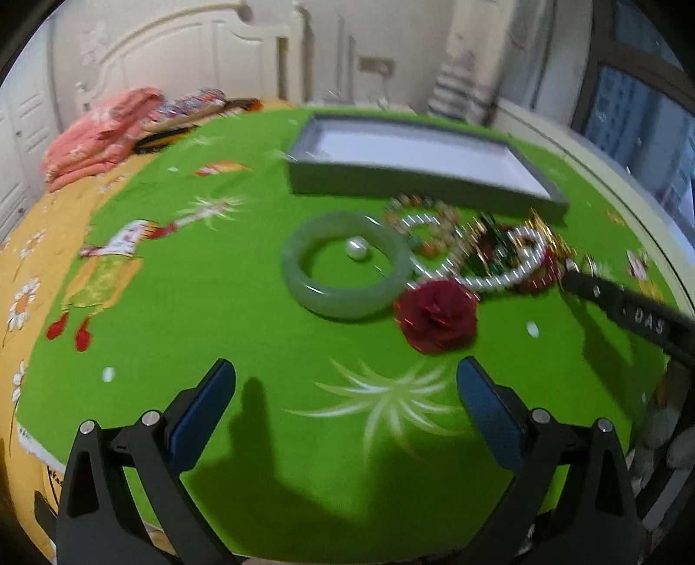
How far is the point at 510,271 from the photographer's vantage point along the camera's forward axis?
159 millimetres

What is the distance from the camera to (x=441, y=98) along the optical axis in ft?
2.781

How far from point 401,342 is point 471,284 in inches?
2.22

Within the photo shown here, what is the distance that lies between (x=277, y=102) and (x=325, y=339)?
1.304 meters

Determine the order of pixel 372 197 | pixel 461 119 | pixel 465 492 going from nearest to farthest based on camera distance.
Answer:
pixel 465 492, pixel 372 197, pixel 461 119

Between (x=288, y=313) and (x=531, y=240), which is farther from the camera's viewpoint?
(x=531, y=240)

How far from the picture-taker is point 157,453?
0.048 metres

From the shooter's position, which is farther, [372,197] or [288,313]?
[372,197]

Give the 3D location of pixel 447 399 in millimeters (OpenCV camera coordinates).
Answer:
(50, 56, 118)

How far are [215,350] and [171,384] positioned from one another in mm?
33

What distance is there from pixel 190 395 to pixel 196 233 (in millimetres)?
152

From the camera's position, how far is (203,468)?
9.0 cm

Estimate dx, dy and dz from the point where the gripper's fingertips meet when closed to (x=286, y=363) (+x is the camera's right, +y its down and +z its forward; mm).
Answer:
(-30, 5, -2)

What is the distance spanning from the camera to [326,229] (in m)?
0.179

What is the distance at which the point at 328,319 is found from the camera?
0.481ft

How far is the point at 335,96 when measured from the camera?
1073mm

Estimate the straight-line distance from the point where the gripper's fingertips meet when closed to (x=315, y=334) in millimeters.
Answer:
21

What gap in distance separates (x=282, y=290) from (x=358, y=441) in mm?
96

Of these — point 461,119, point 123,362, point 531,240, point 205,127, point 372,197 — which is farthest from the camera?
point 461,119

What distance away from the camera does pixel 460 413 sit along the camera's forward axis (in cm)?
11.2

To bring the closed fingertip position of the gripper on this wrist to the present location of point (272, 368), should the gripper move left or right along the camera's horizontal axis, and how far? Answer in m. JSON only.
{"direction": "left", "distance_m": 0.037}

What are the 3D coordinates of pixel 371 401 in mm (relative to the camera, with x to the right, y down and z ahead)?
(12, 55, 118)

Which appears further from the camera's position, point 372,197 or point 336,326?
point 372,197

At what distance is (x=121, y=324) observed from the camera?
5.20 inches

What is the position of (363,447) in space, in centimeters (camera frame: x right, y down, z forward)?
(0.7, 7.2, 10.3)

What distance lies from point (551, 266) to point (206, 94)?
119.5cm

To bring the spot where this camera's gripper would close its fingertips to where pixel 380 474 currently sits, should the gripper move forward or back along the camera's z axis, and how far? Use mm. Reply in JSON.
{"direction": "back", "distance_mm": 36}
